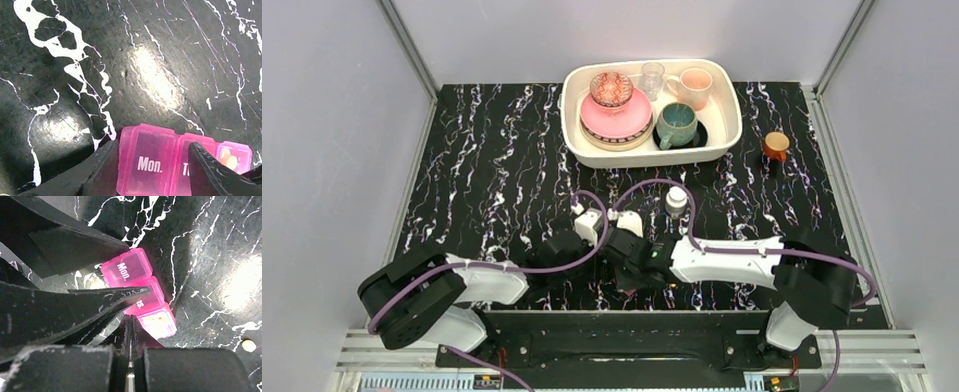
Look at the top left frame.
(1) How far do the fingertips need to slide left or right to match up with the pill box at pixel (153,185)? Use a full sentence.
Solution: The arm's lateral step to align the jaws with the pill box at pixel (153,185) is 1 millimetre to the right.
